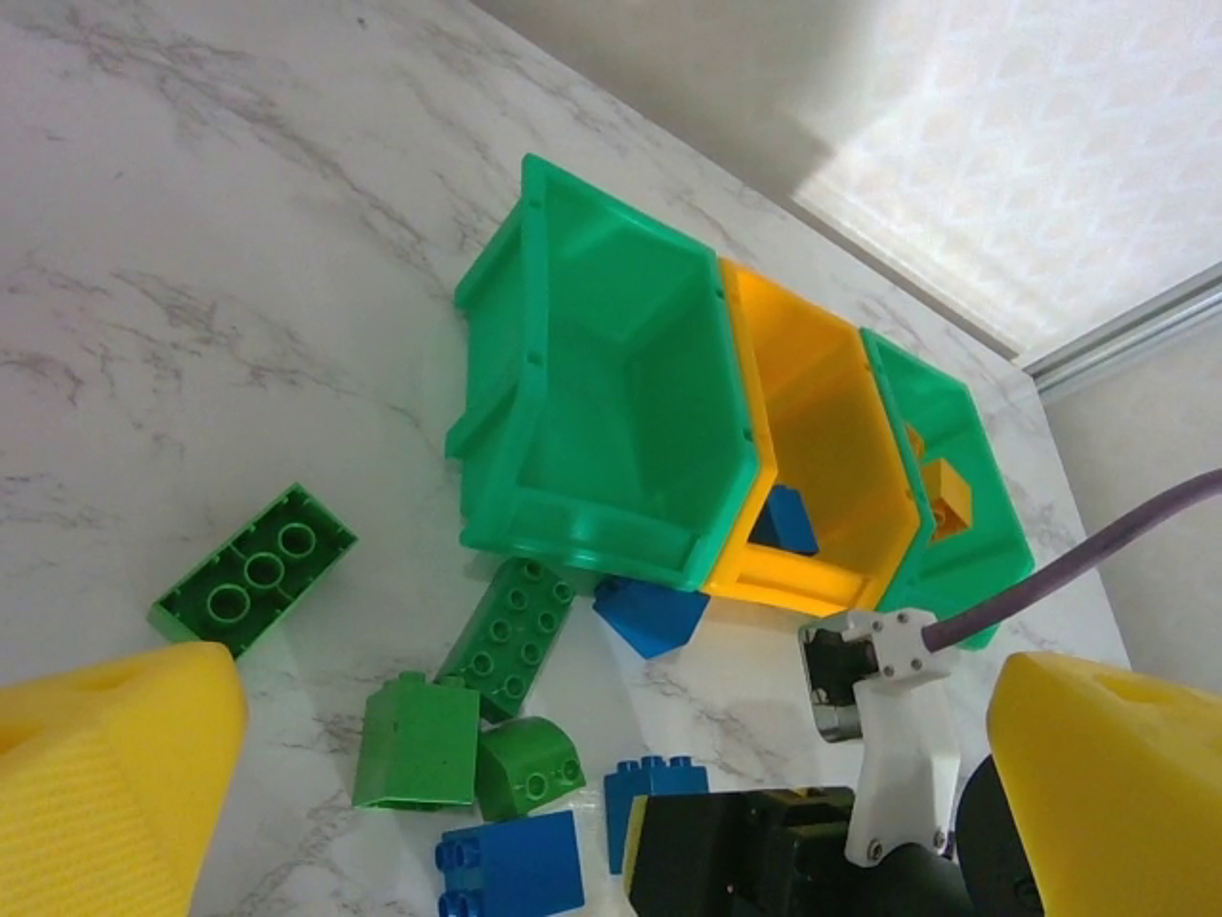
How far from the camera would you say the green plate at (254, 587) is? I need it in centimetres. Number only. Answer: 25.2
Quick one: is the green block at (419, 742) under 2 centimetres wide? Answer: No
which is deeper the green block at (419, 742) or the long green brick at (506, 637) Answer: long green brick
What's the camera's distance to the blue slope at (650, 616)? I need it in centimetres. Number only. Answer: 34.0
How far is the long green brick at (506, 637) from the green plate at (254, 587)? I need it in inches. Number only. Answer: 3.8
